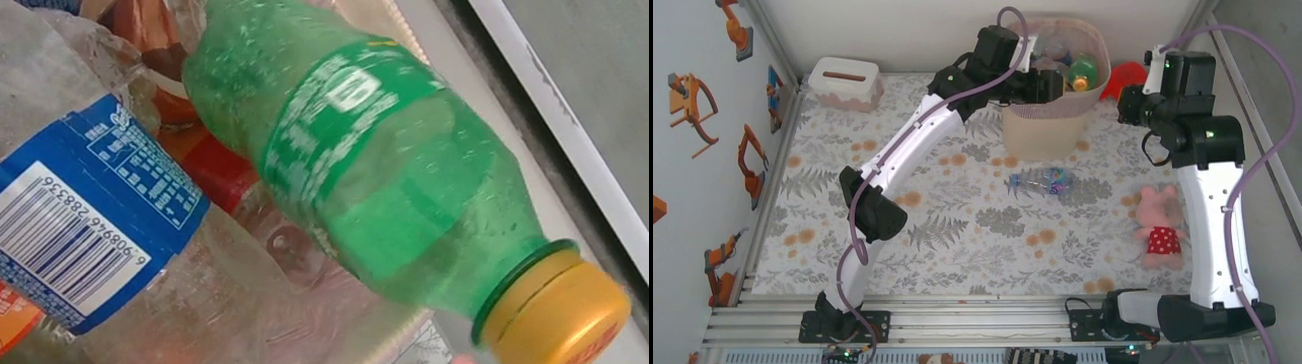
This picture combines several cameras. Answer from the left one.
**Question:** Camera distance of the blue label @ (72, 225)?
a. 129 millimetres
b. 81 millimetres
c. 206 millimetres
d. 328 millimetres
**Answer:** a

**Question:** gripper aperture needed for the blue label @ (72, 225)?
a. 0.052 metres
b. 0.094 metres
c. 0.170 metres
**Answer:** a

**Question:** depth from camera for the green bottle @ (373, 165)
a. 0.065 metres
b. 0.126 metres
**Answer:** b

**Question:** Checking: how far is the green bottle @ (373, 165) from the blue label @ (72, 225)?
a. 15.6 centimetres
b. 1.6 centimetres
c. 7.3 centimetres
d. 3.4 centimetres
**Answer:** c

